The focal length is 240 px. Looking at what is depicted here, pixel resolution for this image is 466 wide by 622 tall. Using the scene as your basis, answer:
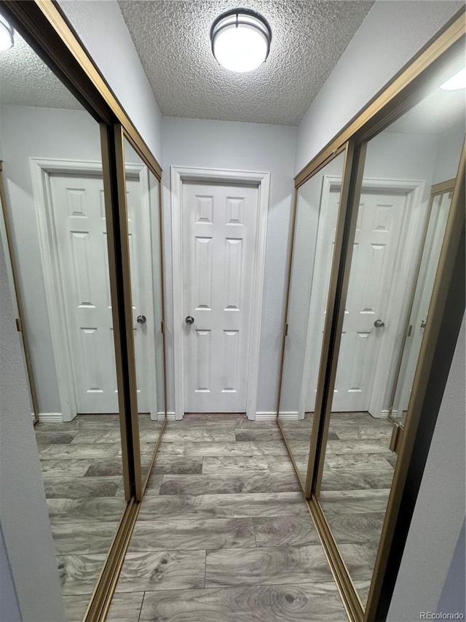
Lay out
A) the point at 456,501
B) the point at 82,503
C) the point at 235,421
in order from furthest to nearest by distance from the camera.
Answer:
1. the point at 235,421
2. the point at 82,503
3. the point at 456,501

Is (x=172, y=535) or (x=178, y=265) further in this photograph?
(x=178, y=265)

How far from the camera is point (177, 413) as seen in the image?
2262mm

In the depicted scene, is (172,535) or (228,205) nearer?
(172,535)

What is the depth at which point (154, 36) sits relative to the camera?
43.5 inches

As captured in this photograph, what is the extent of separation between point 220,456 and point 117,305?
4.69ft

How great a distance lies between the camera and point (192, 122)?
178cm

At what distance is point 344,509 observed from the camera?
135 centimetres

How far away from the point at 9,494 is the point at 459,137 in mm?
1432

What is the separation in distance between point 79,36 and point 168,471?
87.2 inches

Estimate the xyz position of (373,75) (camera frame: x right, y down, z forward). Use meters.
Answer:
(0.55, -0.91, 0.94)

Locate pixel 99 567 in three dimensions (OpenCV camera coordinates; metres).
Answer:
(-0.60, 1.16, 1.09)

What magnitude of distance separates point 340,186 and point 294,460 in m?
1.85

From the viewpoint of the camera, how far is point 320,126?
1.43 m

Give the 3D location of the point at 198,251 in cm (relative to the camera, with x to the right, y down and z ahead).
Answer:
(-29, -50, 203)

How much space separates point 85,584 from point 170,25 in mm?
2405

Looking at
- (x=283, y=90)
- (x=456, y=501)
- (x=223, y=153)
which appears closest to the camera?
(x=456, y=501)

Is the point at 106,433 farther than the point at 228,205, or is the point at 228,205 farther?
the point at 228,205

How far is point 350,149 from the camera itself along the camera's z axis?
1.15 m

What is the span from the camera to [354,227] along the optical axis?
1.20 metres

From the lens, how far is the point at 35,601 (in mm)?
607

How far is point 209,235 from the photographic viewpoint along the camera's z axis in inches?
79.2

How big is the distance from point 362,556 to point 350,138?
192 centimetres
